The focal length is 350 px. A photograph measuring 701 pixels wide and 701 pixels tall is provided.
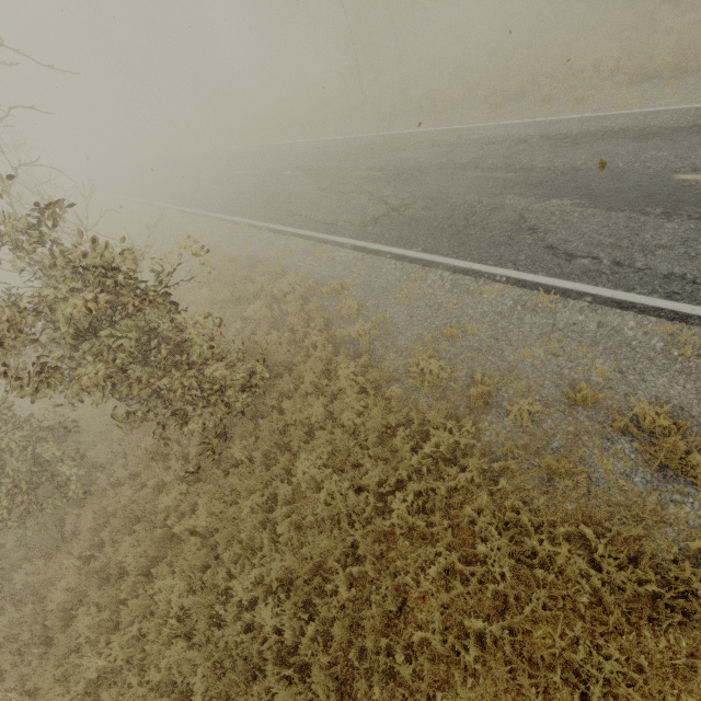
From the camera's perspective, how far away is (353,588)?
4902mm

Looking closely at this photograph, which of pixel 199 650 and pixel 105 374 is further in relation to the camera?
pixel 199 650

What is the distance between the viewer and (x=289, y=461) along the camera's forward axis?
6809mm

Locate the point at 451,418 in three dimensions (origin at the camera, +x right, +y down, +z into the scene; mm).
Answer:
(1775, 1199, 6141)

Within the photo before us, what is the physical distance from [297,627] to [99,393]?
4.57 metres

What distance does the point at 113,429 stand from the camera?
9133mm

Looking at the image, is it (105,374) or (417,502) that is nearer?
(105,374)

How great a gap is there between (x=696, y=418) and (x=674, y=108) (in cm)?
945

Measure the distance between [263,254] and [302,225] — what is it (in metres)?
1.81

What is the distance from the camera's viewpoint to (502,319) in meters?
7.07

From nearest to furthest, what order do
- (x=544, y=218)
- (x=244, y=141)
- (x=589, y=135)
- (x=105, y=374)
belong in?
(x=105, y=374)
(x=544, y=218)
(x=589, y=135)
(x=244, y=141)

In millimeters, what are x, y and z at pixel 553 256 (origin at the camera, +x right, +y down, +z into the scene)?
(4280, -1973, 7383)

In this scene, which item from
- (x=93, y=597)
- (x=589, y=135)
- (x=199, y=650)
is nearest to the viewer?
(x=199, y=650)

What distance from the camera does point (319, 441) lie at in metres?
6.34

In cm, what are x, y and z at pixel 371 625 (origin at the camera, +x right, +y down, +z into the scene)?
(27, 343, 436)

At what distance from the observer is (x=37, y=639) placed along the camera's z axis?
6301 mm

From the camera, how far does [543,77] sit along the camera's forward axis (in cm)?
1366

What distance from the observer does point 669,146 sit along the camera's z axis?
8.23 meters

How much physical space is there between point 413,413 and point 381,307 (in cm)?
331

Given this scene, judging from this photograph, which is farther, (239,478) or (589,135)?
(589,135)
